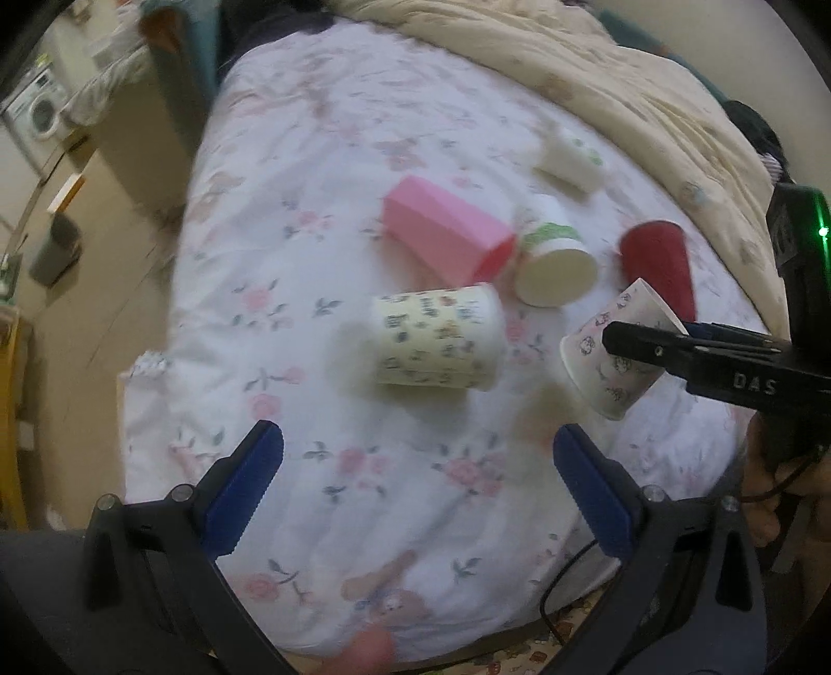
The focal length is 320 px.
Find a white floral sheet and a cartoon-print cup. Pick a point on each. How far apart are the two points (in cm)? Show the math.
White floral sheet: at (422, 514), depth ≈ 17.8 cm
Cartoon-print cup: at (434, 338), depth ≈ 17.1 cm
Offset across the image ≈ 11.0 cm
Depth offset = 17.8 - 17.1 = 0.7 cm
Distance = sqrt(offset across the image^2 + depth offset^2) = sqrt(11.0^2 + 0.7^2) = 11.0 cm
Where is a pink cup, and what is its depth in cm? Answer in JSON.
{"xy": [463, 242], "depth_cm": 20.3}
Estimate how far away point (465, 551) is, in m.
0.169
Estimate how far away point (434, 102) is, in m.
0.359
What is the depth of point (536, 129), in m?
0.376
